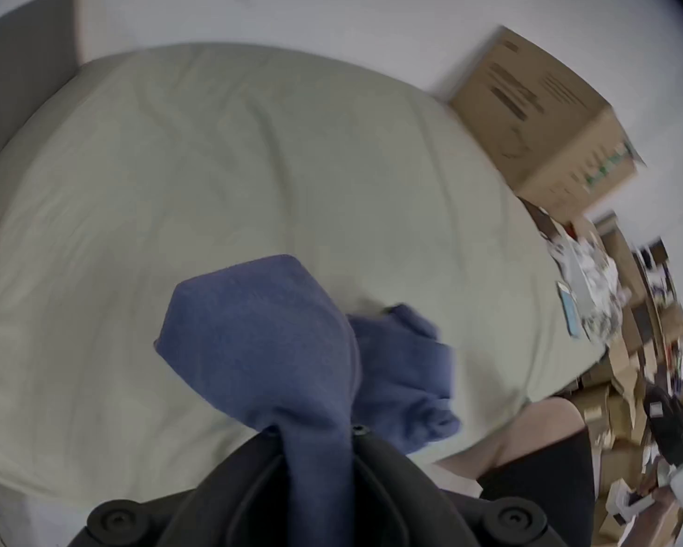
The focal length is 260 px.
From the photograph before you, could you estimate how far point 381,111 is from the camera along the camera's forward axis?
726mm

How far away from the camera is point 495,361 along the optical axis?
40.7 cm

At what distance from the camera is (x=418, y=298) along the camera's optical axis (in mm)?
392

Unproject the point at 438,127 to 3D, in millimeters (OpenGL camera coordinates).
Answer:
(355, 530, -838)

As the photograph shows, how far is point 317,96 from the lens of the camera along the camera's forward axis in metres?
0.629

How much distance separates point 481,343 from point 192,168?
0.550m

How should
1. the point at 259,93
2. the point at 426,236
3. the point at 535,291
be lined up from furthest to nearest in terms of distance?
the point at 535,291
the point at 259,93
the point at 426,236

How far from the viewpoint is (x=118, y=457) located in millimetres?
147

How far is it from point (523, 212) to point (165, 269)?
3.499 feet

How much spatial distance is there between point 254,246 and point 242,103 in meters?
0.400

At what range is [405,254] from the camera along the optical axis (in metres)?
0.427

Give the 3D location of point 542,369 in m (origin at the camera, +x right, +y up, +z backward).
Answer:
(0.464, -0.197, -0.467)

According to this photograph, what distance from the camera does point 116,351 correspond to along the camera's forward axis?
0.198 metres

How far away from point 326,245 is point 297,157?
0.196 meters

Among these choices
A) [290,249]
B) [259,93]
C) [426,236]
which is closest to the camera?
[290,249]

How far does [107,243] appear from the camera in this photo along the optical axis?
0.246m

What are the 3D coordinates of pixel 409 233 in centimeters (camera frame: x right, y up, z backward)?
(12.0, 7.1, -45.8)

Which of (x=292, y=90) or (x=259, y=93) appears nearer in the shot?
(x=259, y=93)

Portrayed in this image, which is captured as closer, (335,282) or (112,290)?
(112,290)

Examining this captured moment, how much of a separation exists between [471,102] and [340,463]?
1226 millimetres

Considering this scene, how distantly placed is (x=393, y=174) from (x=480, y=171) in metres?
0.466

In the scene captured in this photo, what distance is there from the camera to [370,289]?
0.362 meters

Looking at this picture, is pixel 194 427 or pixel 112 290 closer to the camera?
pixel 194 427
